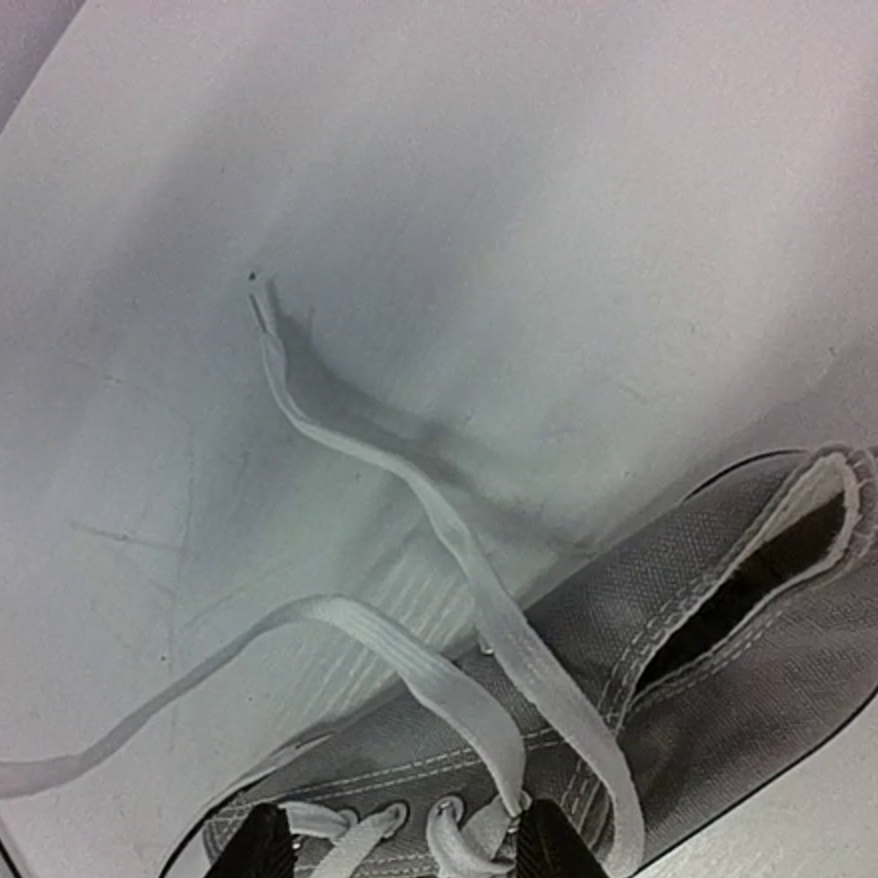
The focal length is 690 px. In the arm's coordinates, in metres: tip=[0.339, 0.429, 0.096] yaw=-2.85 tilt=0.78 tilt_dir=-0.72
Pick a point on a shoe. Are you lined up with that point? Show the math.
Shoe: pixel (729, 639)
Spot straight below the gripper: (511, 768)
Offset right in the picture ≈ 0.042 m
Offset up in the picture ≈ 0.025 m
Picture right, in the arm's axes = (cos(yaw), sin(yaw)) = (cos(-2.85), sin(-2.85)) = (-0.958, -0.287)
Picture up, in the arm's axes = (-sin(yaw), cos(yaw)) = (0.287, -0.958)
Move = offset right × picture right + offset up × picture up = 0.042 × (-0.958, -0.287) + 0.025 × (0.287, -0.958) = (-0.033, -0.036) m
Target = tip + move = (0.339, 0.429) + (-0.033, -0.036) = (0.306, 0.393) m
Distance to move = √((-0.033)² + (-0.036)²) = 0.049 m
Lined up (within 0.02 m)? 0.049 ≥ 0.02, so no
